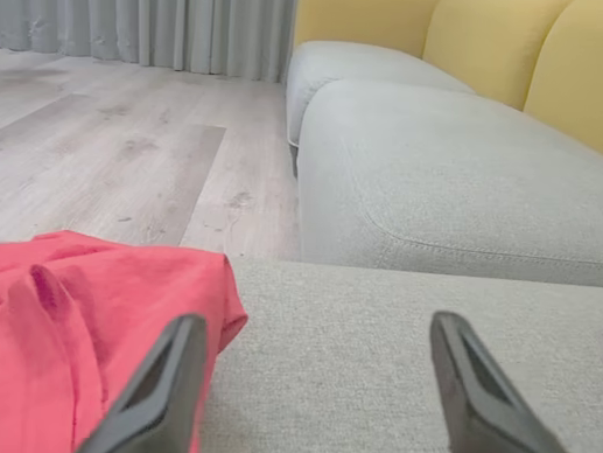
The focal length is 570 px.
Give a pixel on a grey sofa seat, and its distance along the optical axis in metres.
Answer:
(455, 189), 0.700 metres

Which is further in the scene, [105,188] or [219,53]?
[219,53]

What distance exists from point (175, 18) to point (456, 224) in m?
3.204

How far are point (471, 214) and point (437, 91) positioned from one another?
851mm

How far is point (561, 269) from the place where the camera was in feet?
2.005

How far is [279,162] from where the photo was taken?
1975 mm

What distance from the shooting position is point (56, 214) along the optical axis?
1354mm

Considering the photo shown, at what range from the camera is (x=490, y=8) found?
195.3 cm

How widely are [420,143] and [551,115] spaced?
747 mm

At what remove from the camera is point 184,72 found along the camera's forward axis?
3413mm

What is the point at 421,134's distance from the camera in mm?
925

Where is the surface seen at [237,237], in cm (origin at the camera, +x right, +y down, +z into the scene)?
(-14.9, 2.8, 135.0)

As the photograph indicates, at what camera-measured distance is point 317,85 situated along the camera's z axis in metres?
1.692

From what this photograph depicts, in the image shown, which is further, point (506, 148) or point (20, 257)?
point (506, 148)

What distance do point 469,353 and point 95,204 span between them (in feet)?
4.763

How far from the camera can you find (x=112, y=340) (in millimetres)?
210

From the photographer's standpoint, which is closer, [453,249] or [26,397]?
[26,397]

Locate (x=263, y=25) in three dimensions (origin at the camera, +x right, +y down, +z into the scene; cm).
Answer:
(-22.2, -117.2, 348.9)
